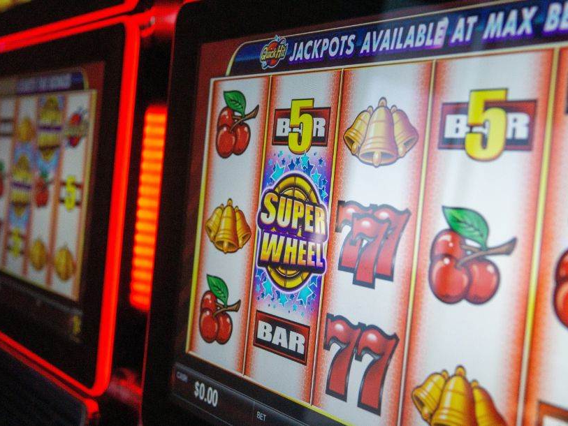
Does the slot machine screen seen at (41, 195) appear closer to the camera than pixel (521, 291) in this picture? Reply YES or NO. -> NO
What distance separates the digital display panel seen at (33, 177) from the camera? Roughly is fine. Don't use digits. -> One hundred twenty-nine centimetres
From the viewpoint of this shot, is pixel (437, 99) under 200 centimetres away? Reply YES or NO. -> YES
what's the gap in depth from pixel (374, 253) to pixel (5, 232)
Roughly is fine. Don't use digits. -> Forty-five centimetres
In three-dimensional space, how far apart are pixel (521, 291) and the digital display panel seen at (33, 177)? Roughly is fine. Don't use digits. -> Sixty-nine centimetres
Estimate the distance that separates pixel (5, 232) and the slot machine screen seen at (41, 195). Roughly is fine. Don't use digits. -> Eleven centimetres
Using depth, how far is pixel (374, 253) from pixel (437, 99)? Roughly is fine. Don't use digits. -> Fifteen centimetres
